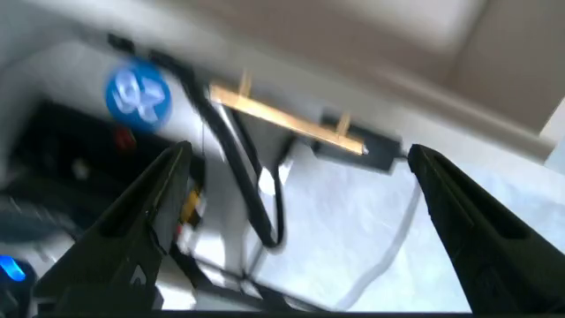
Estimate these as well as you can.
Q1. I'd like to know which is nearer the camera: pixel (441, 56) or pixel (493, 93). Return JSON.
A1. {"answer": "pixel (493, 93)"}

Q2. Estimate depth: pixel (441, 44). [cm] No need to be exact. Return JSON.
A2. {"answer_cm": 32}

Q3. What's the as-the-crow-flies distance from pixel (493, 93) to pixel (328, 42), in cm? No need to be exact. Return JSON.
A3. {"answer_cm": 16}

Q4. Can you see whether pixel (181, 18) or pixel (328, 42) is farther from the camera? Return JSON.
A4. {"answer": "pixel (328, 42)"}

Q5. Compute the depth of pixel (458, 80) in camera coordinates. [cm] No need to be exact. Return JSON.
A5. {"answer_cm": 29}

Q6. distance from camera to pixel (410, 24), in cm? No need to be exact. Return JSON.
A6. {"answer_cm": 31}

